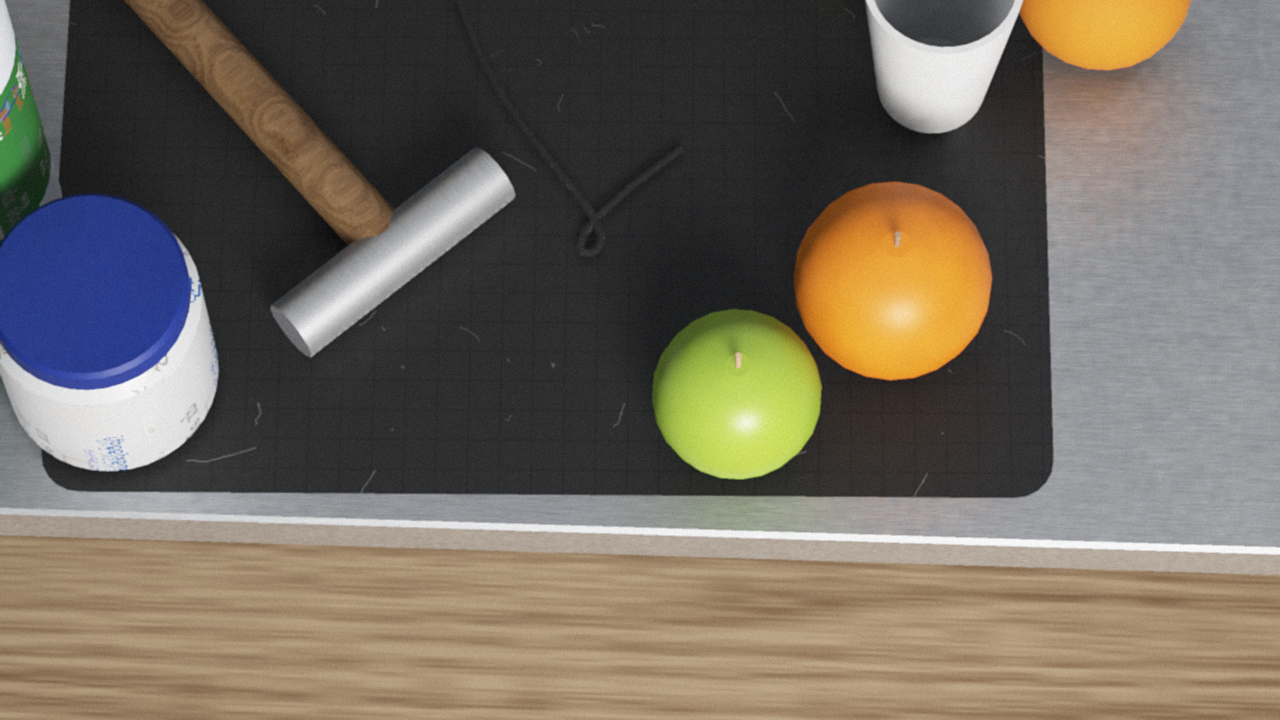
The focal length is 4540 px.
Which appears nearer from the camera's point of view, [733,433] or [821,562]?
[733,433]

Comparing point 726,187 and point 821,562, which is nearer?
point 726,187

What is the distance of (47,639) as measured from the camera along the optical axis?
2.517m

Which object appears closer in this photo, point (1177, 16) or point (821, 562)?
point (1177, 16)

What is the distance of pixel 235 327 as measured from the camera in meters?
1.890

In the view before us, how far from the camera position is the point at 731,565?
99.67 inches

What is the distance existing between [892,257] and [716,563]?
732 mm

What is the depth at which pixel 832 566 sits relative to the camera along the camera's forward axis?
2.531 m

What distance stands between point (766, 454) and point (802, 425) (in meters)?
0.019

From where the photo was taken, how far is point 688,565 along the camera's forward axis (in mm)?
2532

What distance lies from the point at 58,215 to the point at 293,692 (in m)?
0.745

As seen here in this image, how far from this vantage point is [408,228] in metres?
1.878

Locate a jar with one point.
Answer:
(103, 333)

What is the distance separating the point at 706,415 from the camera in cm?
181.3

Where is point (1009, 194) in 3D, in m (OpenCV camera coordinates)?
(0.156, -0.070, 1.911)

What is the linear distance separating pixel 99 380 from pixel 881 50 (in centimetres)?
34.9

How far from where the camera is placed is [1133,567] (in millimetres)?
1874

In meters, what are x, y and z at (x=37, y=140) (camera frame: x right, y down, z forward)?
(-0.244, -0.089, 1.836)
